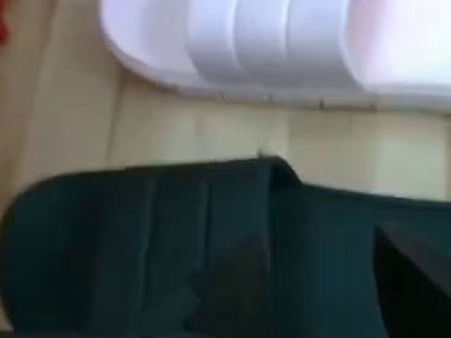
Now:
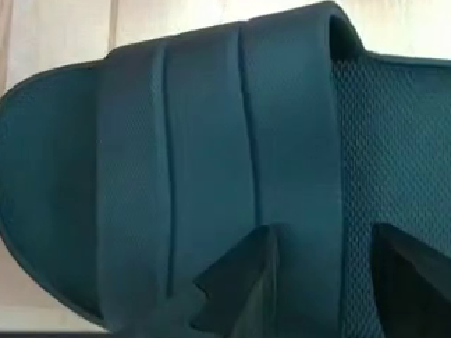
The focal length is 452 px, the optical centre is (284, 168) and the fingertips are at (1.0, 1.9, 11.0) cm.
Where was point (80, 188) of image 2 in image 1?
[78, 271]
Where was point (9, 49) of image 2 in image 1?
[23, 152]
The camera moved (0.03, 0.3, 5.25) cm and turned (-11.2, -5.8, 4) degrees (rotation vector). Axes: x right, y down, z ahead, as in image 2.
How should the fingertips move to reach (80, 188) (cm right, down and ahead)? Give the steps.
Match in image 1: (78, 271)
Lens distortion: small
Without the rotation = (78, 271) rotated by (11.2, 5.8, -4) degrees = (140, 190)
Parallax in x = 140 − 80 = 60 px
Pixels from centre = 140 − 284 = -144 px
Depth = (focal length × move right − pixels from centre × move ahead) / parallax = (452 × 0.03 − (-144) × 5.25) / 60 = (13.56 − (-756)) / 60 = 769.56 / 60 = 12.8 cm
Right of the camera = (x − centre x) × depth / focal length = (80 − 284) × 12.8 / 452 = -5.8 cm
Down from the camera = (y − centre y) × depth / focal length = (188 − 168) × 12.8 / 452 = 0.6 cm
Offset = (right, down, depth) − fingertips = (-5.8, 0.6, 12.8) − (1.0, 1.9, 11.0) = (-6.8, -1.3, 1.8) cm
Between the fingers? no
